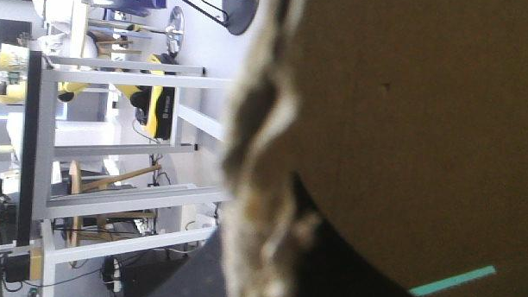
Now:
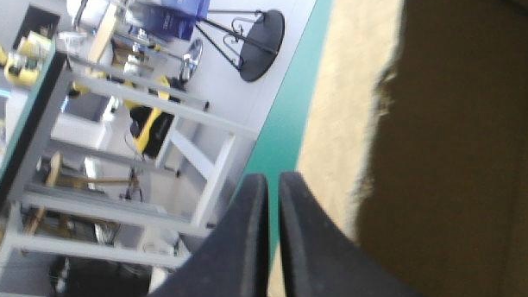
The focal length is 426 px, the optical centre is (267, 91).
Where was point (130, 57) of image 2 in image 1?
[114, 46]
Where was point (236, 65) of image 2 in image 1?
[222, 21]
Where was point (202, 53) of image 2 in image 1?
[184, 20]
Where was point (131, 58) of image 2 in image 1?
[115, 47]
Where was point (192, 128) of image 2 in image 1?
[196, 97]
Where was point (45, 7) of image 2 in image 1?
[13, 17]
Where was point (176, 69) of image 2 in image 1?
[163, 45]
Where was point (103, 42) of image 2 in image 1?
[80, 36]
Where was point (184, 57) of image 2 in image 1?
[167, 30]
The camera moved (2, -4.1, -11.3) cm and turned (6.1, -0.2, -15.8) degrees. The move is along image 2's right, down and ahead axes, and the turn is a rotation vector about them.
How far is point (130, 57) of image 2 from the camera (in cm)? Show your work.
Same point in image 1: (114, 46)
Lens distortion: small
With the camera's turn undone = (114, 46) rotated by (-6.1, 0.2, 15.8) degrees = (129, 52)
Shift in y = 52 − 57 = -5 px, too small to triangulate
Depth by eye ≈ 534.8 cm
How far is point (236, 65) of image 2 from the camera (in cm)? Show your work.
Same point in image 1: (222, 21)
Lens distortion: small
With the camera's turn undone = (222, 21) rotated by (-6.1, 0.2, 15.8) degrees = (238, 57)
Shift in y = 57 − 65 = -8 px, too small to triangulate
Depth by eye ≈ 290.5 cm
